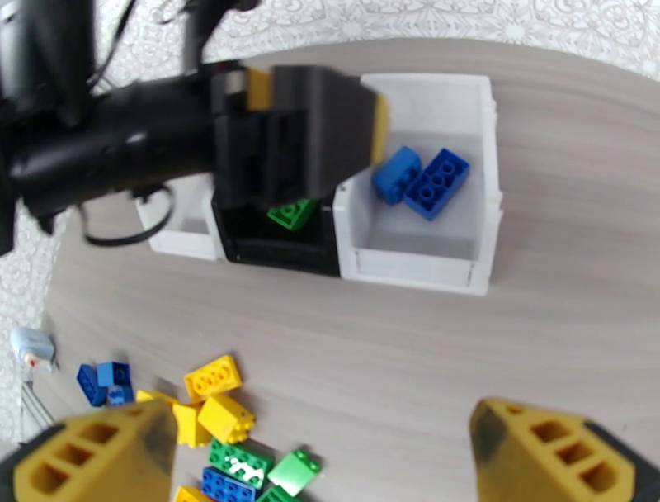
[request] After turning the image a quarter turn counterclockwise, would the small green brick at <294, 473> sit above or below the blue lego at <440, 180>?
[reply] Below
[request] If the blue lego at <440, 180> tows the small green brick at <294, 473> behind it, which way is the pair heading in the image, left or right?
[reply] Right
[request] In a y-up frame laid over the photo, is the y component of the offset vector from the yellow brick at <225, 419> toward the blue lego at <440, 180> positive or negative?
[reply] Positive
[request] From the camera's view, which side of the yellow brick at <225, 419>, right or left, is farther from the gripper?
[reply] Left
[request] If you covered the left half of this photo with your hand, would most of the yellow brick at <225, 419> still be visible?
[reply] No
